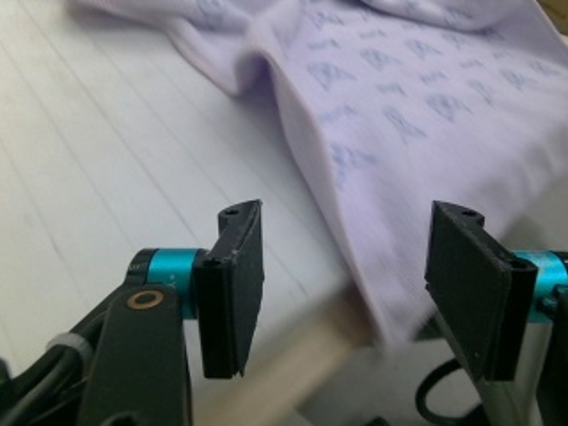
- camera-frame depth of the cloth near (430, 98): 0.246 meters
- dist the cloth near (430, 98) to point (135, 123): 0.180 meters
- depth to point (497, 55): 0.326 meters
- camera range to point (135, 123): 0.178 meters
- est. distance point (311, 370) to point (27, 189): 0.119 meters
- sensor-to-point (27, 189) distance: 0.144 meters
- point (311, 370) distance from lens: 0.128 meters
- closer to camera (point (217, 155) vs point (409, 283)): point (409, 283)
